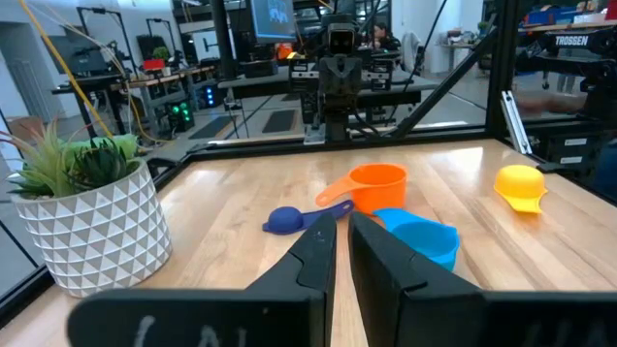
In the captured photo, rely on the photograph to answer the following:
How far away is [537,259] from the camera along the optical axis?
1.089ft

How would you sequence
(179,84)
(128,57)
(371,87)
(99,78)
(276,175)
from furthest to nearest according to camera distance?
(179,84), (128,57), (99,78), (276,175), (371,87)

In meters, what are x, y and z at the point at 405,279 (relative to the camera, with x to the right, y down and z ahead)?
(0.019, 0.021, 0.062)

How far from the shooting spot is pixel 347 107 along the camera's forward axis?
2.366ft

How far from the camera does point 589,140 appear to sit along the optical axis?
700mm

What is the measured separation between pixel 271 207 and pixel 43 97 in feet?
20.220

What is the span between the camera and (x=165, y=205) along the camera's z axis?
0.562m

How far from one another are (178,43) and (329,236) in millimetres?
6090

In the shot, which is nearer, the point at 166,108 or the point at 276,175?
the point at 276,175

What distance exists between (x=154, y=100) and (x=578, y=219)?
507.4 centimetres

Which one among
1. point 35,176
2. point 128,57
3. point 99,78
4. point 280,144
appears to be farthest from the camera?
point 128,57

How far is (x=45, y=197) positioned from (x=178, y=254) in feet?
0.517

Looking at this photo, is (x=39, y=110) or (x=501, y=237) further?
(x=39, y=110)

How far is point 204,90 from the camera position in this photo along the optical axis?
5.587 meters

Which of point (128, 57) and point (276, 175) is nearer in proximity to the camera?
point (276, 175)

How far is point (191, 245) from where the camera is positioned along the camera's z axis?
430 millimetres

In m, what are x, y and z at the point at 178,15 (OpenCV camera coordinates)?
(-2.176, -2.666, 5.280)

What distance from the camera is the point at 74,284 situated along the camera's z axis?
0.338 meters

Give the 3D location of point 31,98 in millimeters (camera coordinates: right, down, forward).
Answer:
(-4285, -1163, 4854)

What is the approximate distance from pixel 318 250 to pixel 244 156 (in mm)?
719

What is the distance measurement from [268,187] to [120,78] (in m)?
4.533

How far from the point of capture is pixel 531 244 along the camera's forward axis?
1.166ft

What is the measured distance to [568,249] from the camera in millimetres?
342
